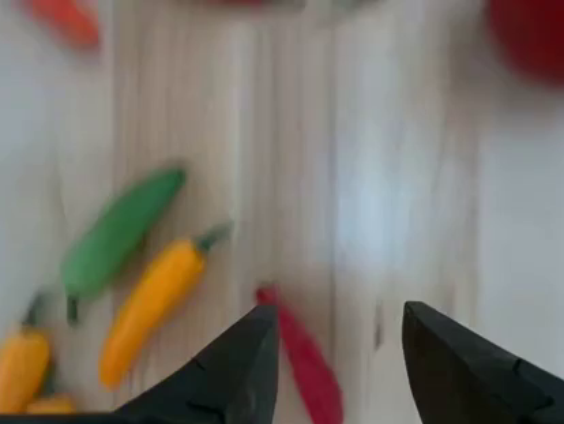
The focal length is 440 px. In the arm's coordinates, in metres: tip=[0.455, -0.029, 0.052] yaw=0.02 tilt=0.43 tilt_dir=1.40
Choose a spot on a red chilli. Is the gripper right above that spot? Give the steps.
Red chilli: pixel (319, 390)
Where the gripper would land: (315, 308)
Offset right in the picture ≈ 0.000 m
Offset up in the picture ≈ -0.029 m
Picture right, in the arm's axes = (cos(yaw), sin(yaw)) = (cos(0.02), sin(0.02)) = (1.000, 0.020)
Picture up, in the arm's axes = (-sin(yaw), cos(yaw)) = (-0.020, 1.000)
Move = offset right × picture right + offset up × picture up = 0.000 × (1.000, 0.020) + (-0.029) × (-0.020, 1.000) = (0.001, -0.029) m
New position = tip + move = (0.455, -0.029) + (0.001, -0.029) = (0.456, -0.058) m
Length of the move = √(0.001² + (-0.029)²) = 0.029 m
Lined up (within 0.02 m)? 0.029 ≥ 0.02, so no
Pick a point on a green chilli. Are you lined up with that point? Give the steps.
Green chilli: pixel (96, 258)
Where the gripper would land: (315, 308)
Offset right in the picture ≈ -0.074 m
Offset up in the picture ≈ 0.017 m
Picture right, in the arm's axes = (cos(yaw), sin(yaw)) = (cos(0.02), sin(0.02)) = (1.000, 0.020)
Picture up, in the arm's axes = (-sin(yaw), cos(yaw)) = (-0.020, 1.000)
Move = offset right × picture right + offset up × picture up = -0.074 × (1.000, 0.020) + 0.017 × (-0.020, 1.000) = (-0.074, 0.016) m
New position = tip + move = (0.455, -0.029) + (-0.074, 0.016) = (0.381, -0.013) m
Length of the move = √((-0.074)² + 0.016²) = 0.076 m
Lined up (within 0.02 m)? 0.076 ≥ 0.02, so no
